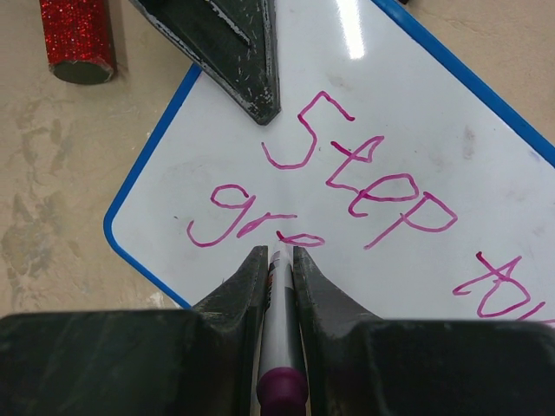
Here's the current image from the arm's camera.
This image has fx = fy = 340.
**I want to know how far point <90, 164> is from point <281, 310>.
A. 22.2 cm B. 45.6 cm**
A. 22.2 cm

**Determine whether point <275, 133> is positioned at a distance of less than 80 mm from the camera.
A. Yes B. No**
B. No

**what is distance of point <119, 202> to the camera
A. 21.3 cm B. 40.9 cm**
A. 21.3 cm

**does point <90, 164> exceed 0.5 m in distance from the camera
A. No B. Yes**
A. No

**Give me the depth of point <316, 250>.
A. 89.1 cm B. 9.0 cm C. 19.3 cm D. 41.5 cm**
C. 19.3 cm

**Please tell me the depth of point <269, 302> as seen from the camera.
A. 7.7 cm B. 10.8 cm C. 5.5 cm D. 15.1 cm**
B. 10.8 cm

